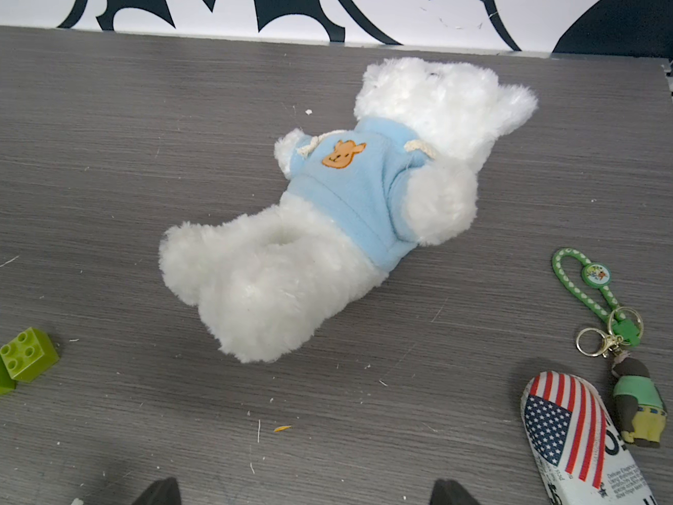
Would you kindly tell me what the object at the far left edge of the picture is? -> Green toy building bricks
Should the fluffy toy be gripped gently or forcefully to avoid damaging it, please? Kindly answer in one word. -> Gently
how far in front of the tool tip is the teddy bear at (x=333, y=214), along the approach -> 7.5 in
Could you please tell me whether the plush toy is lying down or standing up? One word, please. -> Lying
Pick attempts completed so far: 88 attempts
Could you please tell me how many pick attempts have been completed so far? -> So far, 88 pick attempts have been completed.
